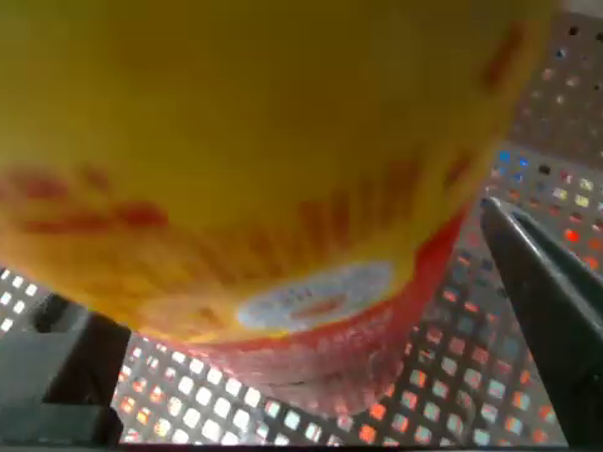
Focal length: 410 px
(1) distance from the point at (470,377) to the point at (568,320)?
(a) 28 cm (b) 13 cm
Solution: (b)
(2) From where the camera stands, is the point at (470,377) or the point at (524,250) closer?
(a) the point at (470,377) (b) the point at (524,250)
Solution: (b)
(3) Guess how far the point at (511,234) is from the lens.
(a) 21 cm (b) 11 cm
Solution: (b)
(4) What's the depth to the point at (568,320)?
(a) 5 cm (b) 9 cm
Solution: (b)
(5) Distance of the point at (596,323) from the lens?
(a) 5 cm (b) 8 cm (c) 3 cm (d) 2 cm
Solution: (b)
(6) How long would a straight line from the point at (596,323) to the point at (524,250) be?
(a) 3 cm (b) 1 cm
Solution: (a)
